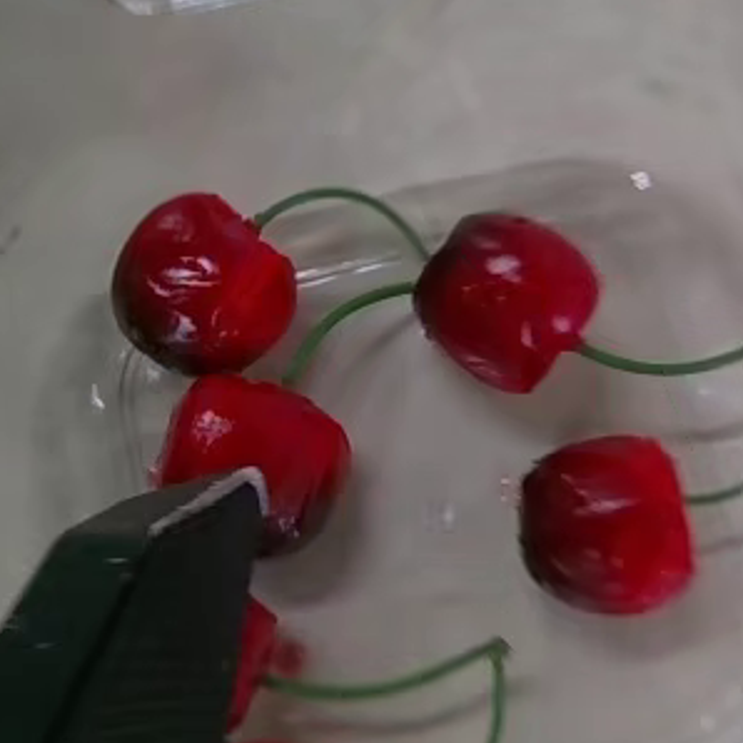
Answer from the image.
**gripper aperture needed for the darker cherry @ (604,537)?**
About 2.9 cm across.

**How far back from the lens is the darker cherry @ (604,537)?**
The depth is 16.2 cm.

